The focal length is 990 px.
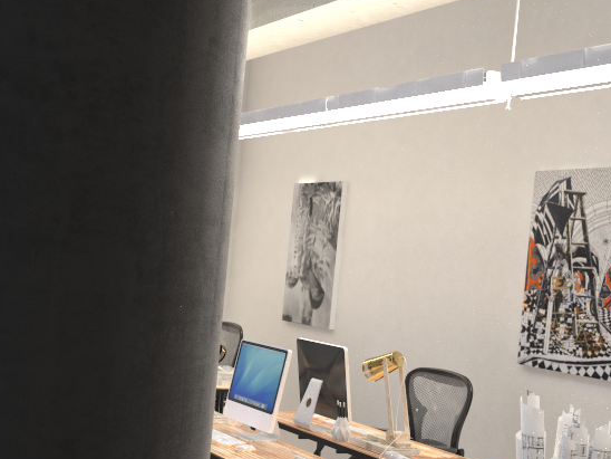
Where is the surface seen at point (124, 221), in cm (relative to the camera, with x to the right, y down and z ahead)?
(-15, -1, 83)

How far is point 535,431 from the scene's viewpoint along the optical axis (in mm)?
4127

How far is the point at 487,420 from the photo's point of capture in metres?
6.41

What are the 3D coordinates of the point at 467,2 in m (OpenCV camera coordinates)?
(1.10, -1.55, 7.00)

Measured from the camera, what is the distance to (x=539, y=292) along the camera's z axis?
6.10 m

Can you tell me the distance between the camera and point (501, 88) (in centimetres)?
434

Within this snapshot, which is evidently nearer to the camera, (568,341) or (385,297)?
(568,341)

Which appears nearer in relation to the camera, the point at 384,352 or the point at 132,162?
the point at 132,162

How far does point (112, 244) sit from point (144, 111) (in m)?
0.12

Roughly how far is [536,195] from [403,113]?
5.49 feet

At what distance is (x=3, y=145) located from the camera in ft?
2.54

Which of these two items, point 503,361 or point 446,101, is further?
point 503,361

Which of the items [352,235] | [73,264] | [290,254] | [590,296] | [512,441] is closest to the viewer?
[73,264]

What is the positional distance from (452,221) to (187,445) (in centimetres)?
608

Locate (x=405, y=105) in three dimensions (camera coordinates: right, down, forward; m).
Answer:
(0.47, -0.59, 4.83)

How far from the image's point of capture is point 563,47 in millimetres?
6219

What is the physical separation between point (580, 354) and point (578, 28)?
1.93 m

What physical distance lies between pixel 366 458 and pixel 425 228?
2.54 m

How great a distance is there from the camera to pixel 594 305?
574cm

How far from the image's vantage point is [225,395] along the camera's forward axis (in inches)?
314

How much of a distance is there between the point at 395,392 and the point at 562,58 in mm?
3786

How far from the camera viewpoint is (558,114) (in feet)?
20.3

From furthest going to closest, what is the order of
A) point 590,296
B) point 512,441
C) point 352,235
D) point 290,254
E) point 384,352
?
1. point 290,254
2. point 352,235
3. point 384,352
4. point 512,441
5. point 590,296
